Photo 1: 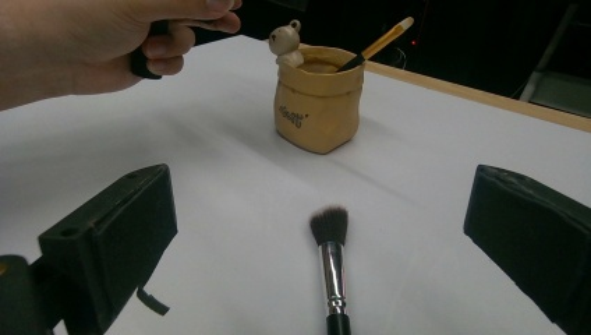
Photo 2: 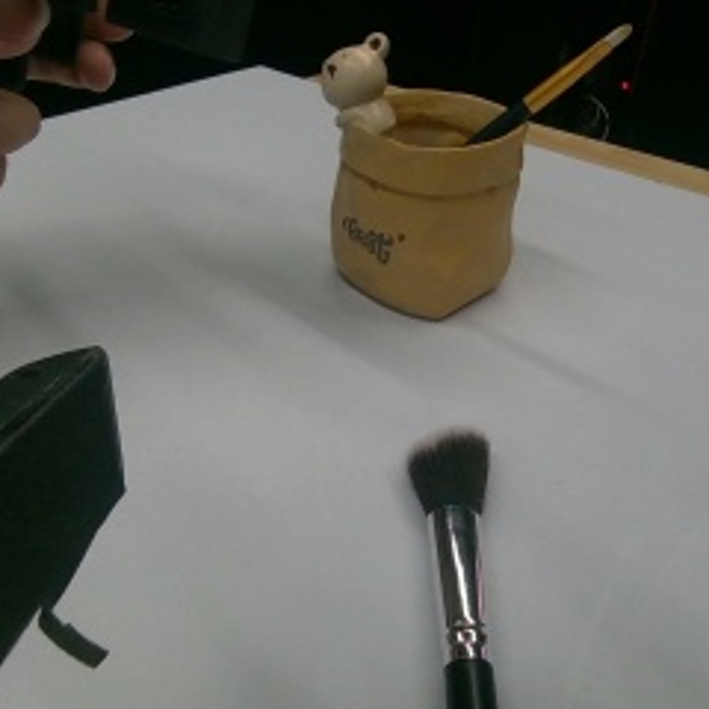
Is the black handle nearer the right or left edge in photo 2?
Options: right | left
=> right
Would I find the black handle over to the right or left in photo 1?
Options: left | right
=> left
